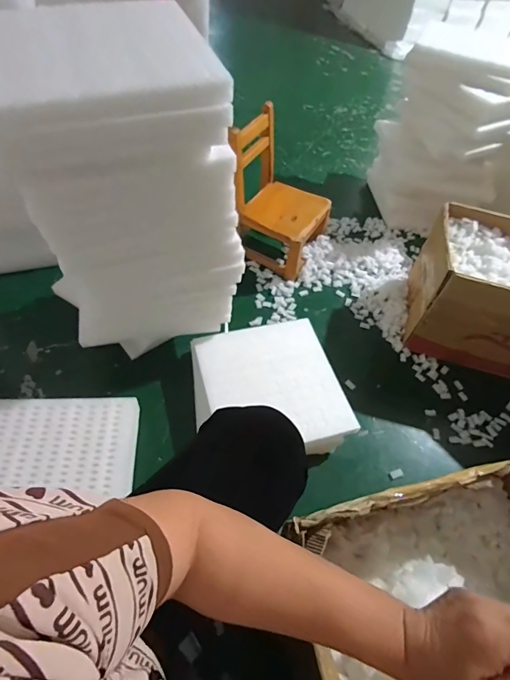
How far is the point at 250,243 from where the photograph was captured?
4.450ft

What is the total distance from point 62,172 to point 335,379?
717 mm

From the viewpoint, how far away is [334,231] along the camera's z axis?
1448mm

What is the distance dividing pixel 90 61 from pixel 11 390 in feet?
2.518

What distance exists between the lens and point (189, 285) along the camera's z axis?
897 millimetres

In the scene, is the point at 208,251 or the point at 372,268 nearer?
the point at 208,251

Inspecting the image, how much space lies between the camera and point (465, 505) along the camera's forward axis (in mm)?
708

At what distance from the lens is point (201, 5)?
1382 mm

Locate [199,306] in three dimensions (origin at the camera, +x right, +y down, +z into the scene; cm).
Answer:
(-13.8, -8.4, 95.2)

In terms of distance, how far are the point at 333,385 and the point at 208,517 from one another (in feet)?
2.160

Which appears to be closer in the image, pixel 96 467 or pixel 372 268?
pixel 96 467

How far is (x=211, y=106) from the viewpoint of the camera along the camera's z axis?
1.843ft

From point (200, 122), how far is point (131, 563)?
0.579 m

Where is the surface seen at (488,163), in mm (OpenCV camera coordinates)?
(792, -596, 1295)

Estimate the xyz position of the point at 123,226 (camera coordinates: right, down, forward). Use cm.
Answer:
(-24.0, -20.7, 69.9)

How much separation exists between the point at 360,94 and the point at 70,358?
7.359 feet

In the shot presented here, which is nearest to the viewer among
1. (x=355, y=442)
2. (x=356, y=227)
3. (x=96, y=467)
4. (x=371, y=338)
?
(x=96, y=467)

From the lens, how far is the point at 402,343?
1161mm

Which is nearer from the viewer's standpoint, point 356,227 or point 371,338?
point 371,338

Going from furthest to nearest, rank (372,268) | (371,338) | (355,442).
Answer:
(372,268), (371,338), (355,442)

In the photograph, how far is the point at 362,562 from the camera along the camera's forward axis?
0.632m

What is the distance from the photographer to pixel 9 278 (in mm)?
1167

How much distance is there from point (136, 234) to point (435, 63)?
113.1 cm
